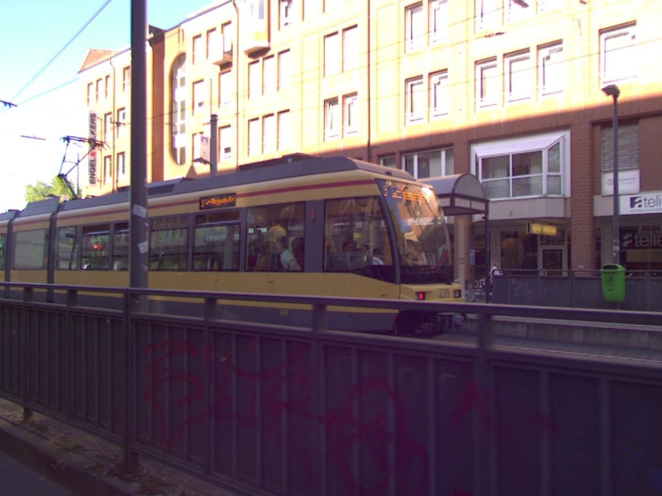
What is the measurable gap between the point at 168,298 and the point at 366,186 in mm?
5827

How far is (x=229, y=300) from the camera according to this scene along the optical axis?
1151 centimetres

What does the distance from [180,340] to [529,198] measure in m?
15.1

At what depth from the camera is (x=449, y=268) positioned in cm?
1021

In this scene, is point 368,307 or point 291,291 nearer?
point 368,307

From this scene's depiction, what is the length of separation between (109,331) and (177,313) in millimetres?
1470

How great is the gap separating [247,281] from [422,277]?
348 centimetres

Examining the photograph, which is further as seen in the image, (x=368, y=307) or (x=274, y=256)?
(x=274, y=256)

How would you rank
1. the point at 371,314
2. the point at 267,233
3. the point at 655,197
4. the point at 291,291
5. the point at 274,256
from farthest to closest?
1. the point at 655,197
2. the point at 267,233
3. the point at 274,256
4. the point at 291,291
5. the point at 371,314

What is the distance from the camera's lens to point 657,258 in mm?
24801

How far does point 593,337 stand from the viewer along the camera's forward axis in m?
9.61

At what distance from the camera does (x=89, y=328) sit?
12.9 m

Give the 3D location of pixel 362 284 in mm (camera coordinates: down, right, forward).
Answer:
(593, 523, 9548)

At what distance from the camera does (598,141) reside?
811 inches

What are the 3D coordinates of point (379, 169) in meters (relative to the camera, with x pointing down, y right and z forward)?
(-1.39, 0.87, 10.43)

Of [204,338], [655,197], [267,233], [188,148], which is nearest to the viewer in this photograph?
[204,338]

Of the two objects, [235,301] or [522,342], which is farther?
[235,301]

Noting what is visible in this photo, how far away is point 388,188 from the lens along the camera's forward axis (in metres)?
9.88

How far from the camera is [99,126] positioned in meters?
45.4

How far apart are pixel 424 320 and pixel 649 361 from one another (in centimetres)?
348

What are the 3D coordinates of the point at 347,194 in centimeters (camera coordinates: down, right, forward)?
(-89, 27, 981)

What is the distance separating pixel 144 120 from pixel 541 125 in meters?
20.7

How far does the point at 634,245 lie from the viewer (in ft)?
73.6
